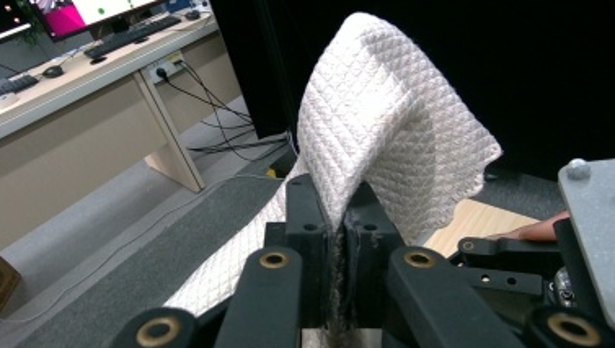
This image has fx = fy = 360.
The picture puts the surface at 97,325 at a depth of 1.29 m.
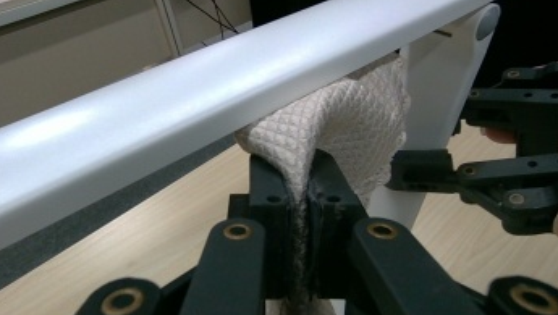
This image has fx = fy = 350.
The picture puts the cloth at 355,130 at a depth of 0.11 m.
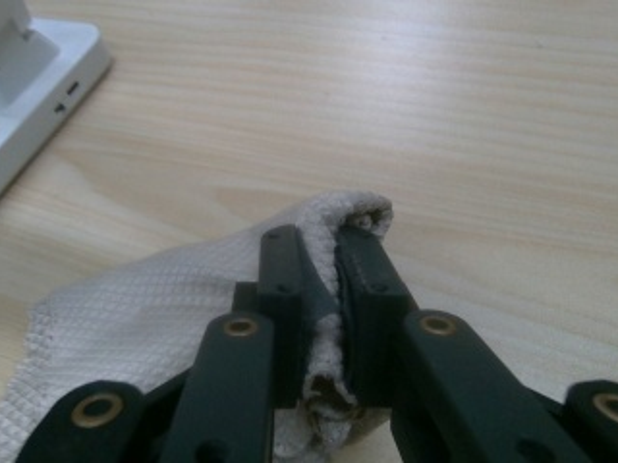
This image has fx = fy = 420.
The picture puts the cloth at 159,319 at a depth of 0.10 m.
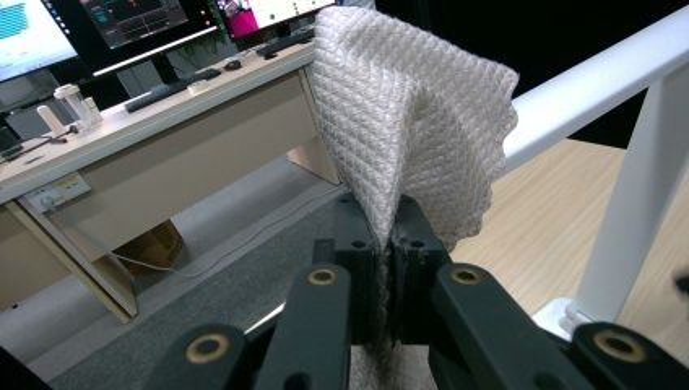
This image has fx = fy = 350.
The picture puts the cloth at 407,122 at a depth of 0.09 m.
